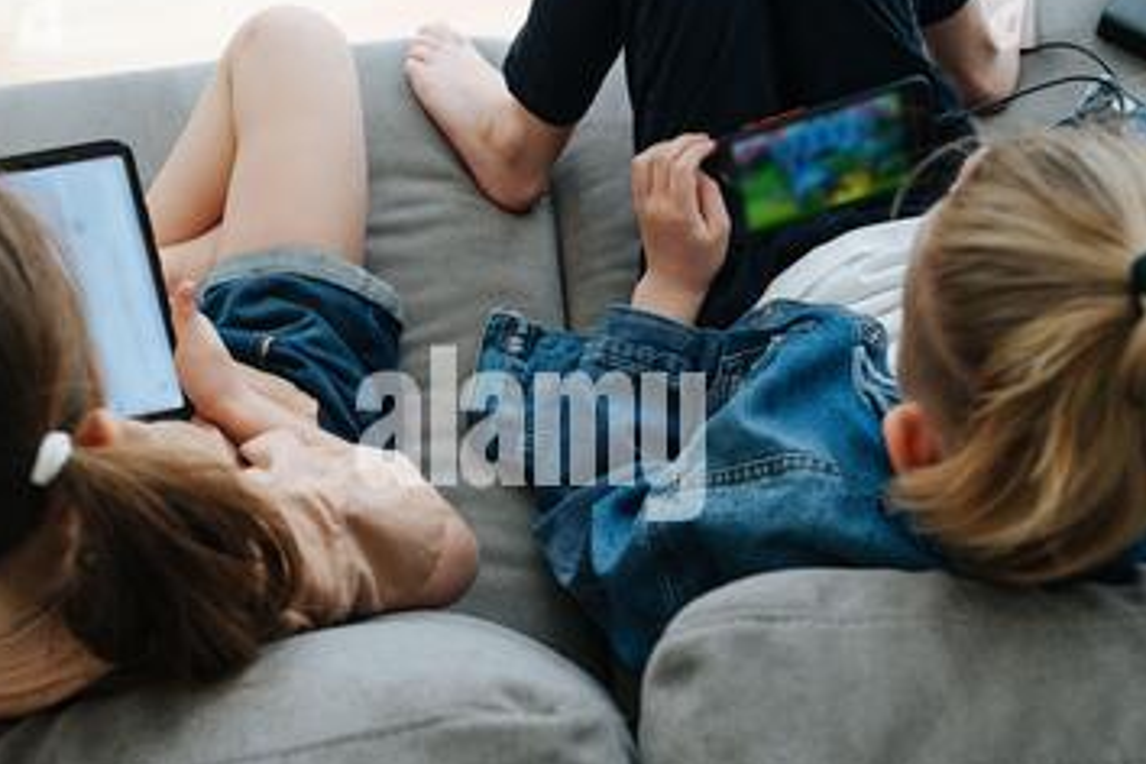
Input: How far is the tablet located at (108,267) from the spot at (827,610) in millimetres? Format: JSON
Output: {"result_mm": 457}
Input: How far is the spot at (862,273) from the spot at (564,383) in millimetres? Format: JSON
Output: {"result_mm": 188}
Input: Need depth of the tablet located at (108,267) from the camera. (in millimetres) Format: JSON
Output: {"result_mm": 1110}
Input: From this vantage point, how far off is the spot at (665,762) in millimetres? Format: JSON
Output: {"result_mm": 898}
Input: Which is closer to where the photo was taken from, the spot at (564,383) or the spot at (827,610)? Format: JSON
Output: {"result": "spot at (827,610)"}
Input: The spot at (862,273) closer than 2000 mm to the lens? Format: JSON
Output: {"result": true}
